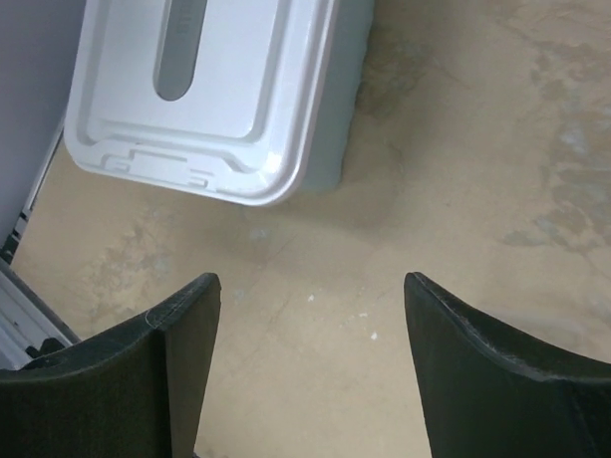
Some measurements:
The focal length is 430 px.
Of point <570, 363> and the table at <484, 139>, the one nearer the lens is point <570, 363>.
Point <68, 170> sits 0.58 metres from the camera.
In this image, the depth of point <21, 28> is roughly 0.53 metres.
Looking through the camera, point <434, 340> is about 0.11 metres away.
